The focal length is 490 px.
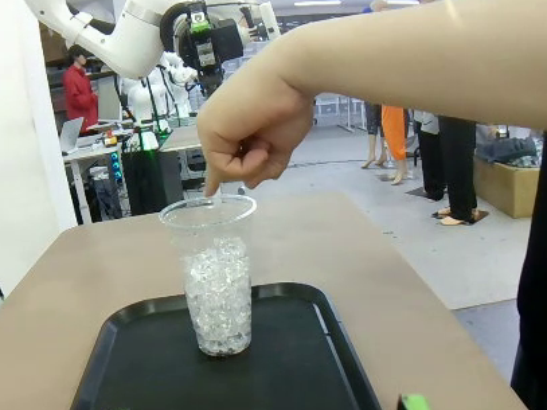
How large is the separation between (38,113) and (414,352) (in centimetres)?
181.9

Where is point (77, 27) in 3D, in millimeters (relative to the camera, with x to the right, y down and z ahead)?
(-325, -312, 757)

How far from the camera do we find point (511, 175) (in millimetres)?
3317

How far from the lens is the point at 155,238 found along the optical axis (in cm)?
85.3

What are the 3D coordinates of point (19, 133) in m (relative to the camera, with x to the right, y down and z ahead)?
(-1.001, -0.308, 1.766)

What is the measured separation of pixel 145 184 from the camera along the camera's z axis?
3105mm

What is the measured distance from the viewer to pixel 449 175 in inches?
133.61

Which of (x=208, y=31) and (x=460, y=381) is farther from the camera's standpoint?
(x=208, y=31)

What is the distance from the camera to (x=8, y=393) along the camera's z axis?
1.369ft

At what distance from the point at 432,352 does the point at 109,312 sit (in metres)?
0.391

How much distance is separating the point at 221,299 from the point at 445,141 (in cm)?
323.7

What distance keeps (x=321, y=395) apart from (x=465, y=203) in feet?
10.759

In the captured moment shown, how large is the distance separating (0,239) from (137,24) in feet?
4.949

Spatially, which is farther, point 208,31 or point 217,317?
point 208,31

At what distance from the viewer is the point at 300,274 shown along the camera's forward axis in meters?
0.632

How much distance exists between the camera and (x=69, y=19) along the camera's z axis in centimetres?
74.5

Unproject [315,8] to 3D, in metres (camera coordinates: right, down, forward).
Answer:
(0.516, -2.279, 5.394)

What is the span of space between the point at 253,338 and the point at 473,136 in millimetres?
3288

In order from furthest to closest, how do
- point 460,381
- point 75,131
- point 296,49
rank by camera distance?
1. point 75,131
2. point 460,381
3. point 296,49

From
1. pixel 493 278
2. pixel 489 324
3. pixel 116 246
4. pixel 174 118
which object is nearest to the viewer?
pixel 116 246

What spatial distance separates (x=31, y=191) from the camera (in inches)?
72.48

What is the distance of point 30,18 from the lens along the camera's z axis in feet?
5.643

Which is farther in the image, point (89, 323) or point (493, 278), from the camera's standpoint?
point (493, 278)
